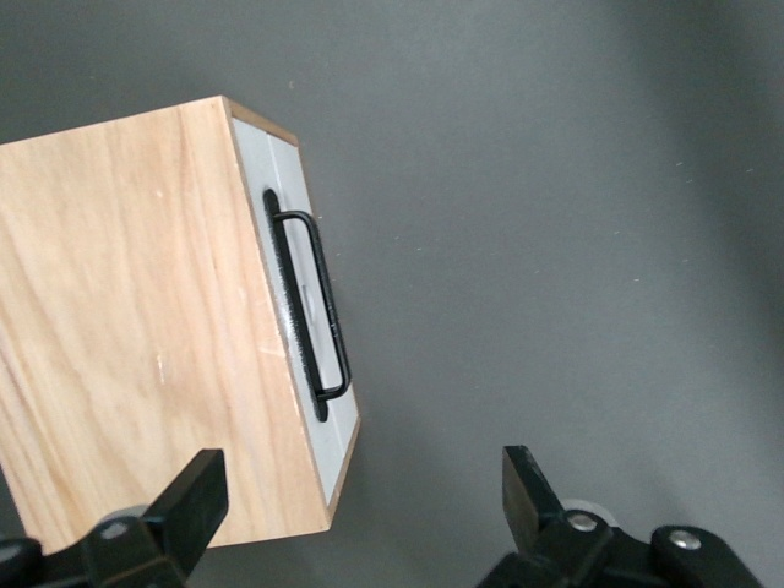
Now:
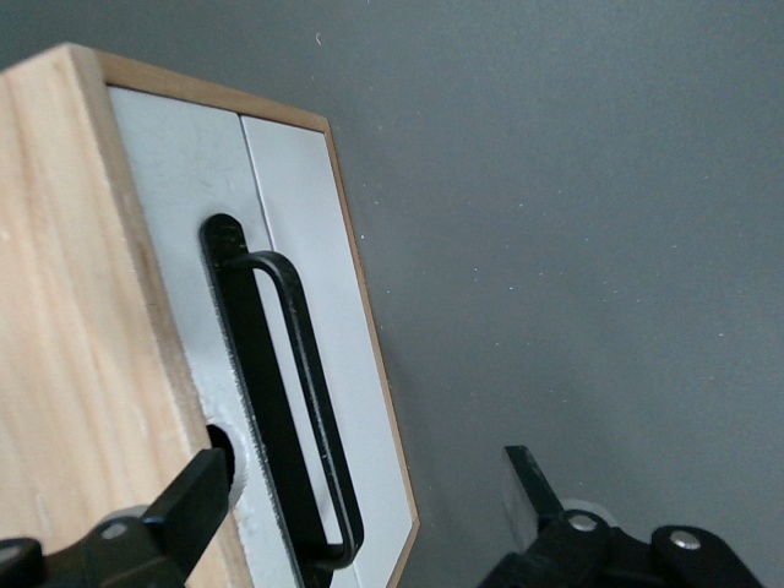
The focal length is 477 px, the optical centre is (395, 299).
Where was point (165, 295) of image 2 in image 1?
[258, 227]
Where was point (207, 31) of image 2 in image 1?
[204, 70]
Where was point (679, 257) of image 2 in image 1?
[513, 227]
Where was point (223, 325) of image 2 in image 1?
[276, 250]
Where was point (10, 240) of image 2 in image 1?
[163, 197]
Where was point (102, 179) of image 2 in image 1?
[233, 163]
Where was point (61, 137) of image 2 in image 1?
[210, 141]
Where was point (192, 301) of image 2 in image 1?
[265, 233]
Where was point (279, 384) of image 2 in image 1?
[299, 290]
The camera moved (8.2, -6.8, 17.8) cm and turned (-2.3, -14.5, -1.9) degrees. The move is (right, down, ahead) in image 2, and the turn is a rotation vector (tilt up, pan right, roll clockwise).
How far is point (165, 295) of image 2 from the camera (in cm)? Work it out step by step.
In image 1: (258, 227)
Lens distortion: small
With the camera's turn undone = (258, 227) rotated by (2.3, 14.5, 1.9) degrees = (384, 208)
Parallax in x = 384 - 165 = 219 px
Pixels from centre = 384 - 395 = -11 px
Depth = (focal length · move right - pixels from centre · move ahead) / parallax = (477 · 8.2 - (-11) · 17.8) / 219 = (3911.4 - (-195.8)) / 219 = 4107.2 / 219 = 18.8 cm
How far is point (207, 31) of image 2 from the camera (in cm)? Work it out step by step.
In image 1: (204, 70)
Lens distortion: small
With the camera's turn undone = (204, 70) rotated by (2.3, 14.5, 1.9) degrees = (339, 57)
Parallax in x = 339 - 207 = 132 px
Pixels from centre = 339 - 395 = -56 px
Depth = (focal length · move right - pixels from centre · move ahead) / parallax = (477 · 8.2 - (-56) · 17.8) / 132 = (3911.4 - (-996.8)) / 132 = 4908.2 / 132 = 37.2 cm
